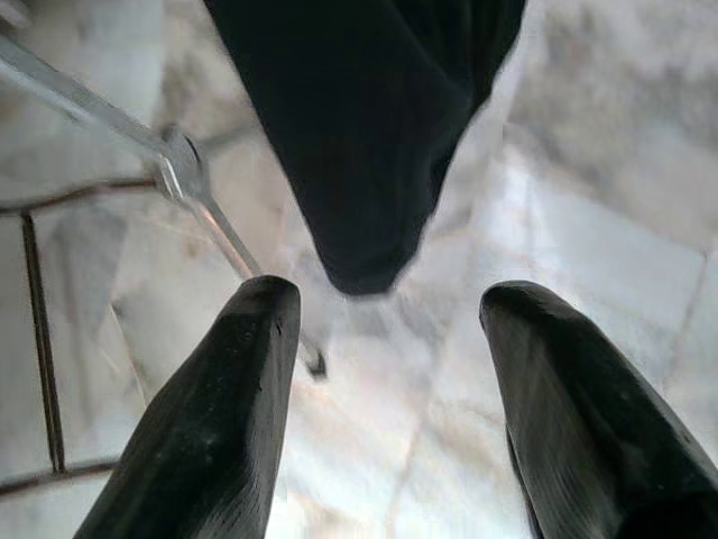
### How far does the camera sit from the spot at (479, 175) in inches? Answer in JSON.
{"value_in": 27.7}

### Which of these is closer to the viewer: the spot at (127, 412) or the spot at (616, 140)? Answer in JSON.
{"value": "spot at (616, 140)"}

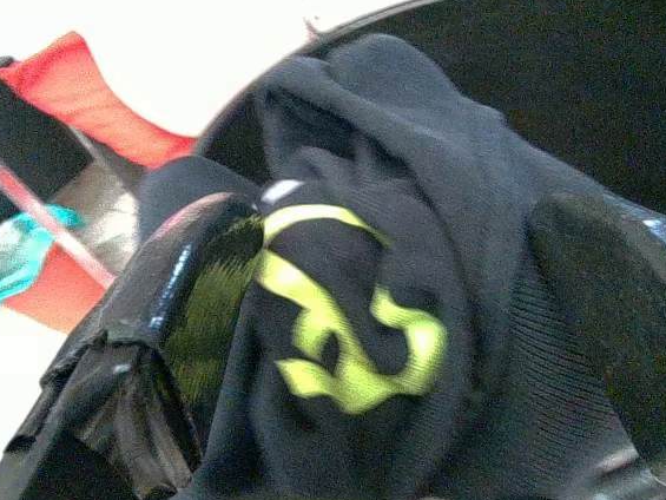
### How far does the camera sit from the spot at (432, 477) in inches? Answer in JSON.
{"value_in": 3.8}

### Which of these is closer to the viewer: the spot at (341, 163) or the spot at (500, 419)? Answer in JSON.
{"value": "spot at (500, 419)"}

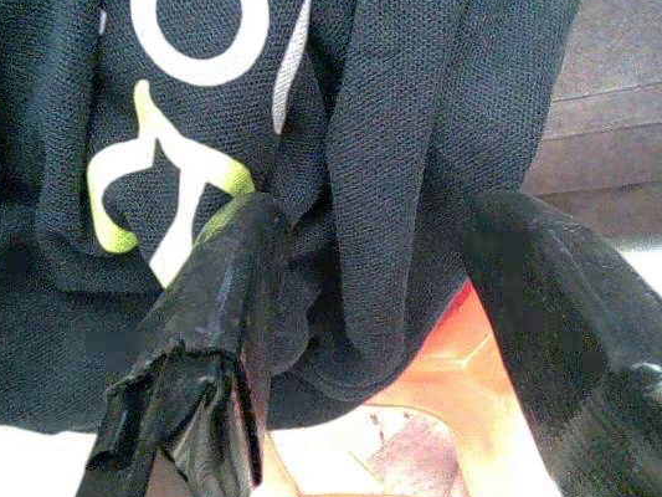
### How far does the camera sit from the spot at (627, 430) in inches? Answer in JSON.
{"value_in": 2.3}

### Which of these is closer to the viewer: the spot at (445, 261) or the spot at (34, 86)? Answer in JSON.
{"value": "spot at (34, 86)"}

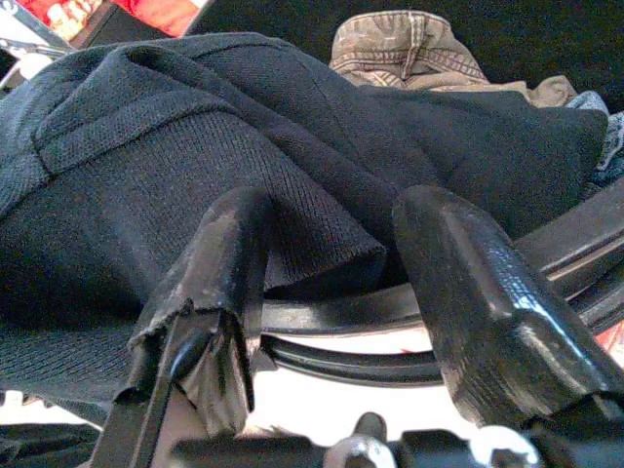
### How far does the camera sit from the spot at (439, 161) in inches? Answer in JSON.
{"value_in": 5.9}

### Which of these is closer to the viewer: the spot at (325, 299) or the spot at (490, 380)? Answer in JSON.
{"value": "spot at (490, 380)"}

